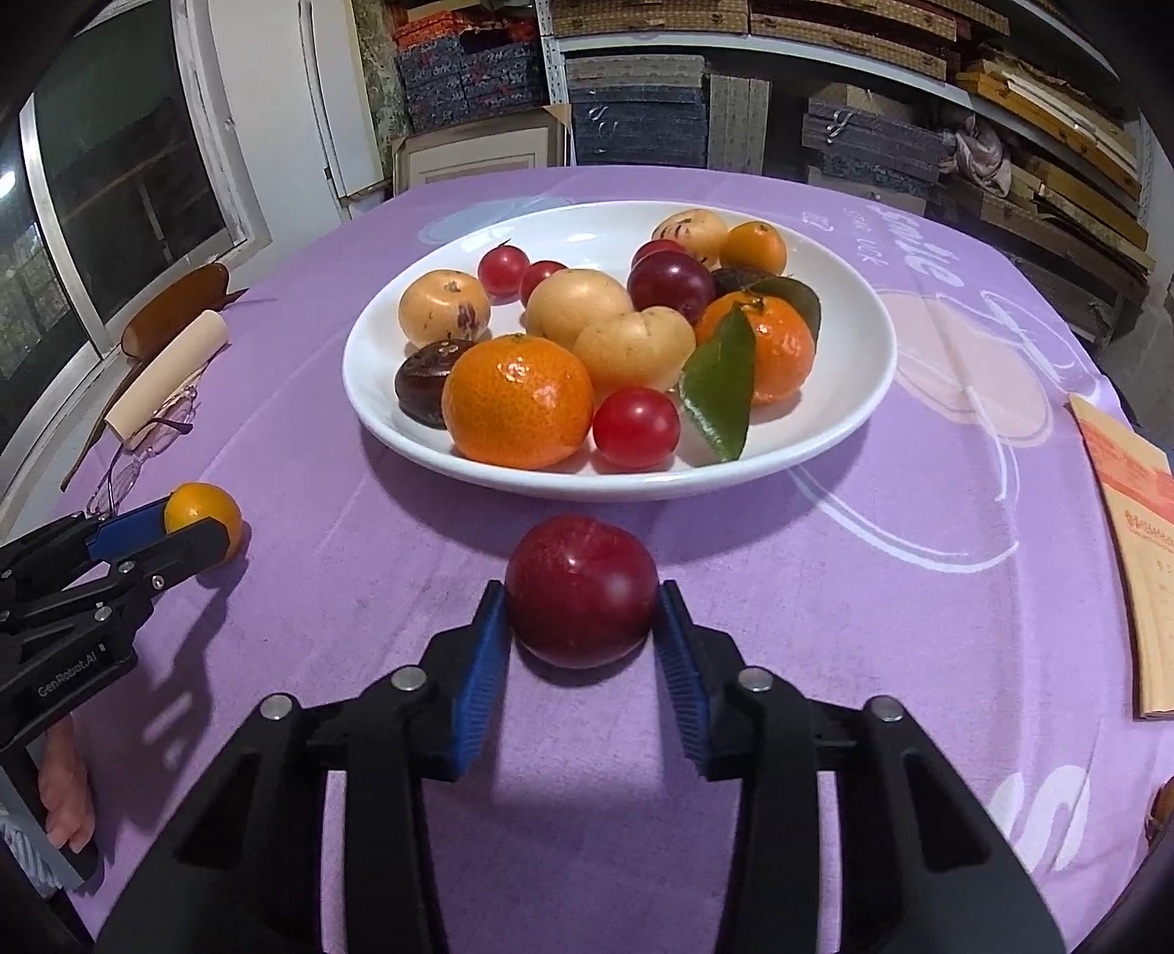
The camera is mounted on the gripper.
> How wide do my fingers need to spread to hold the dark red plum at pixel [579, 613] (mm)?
Approx. 38 mm
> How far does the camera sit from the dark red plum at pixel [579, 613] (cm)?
Approx. 10.0 cm
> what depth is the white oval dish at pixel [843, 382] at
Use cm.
Approx. 15.5 cm
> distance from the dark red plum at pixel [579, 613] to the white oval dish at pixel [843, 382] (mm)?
Approx. 138 mm
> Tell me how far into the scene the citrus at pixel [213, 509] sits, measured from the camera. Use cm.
Approx. 13.6 cm
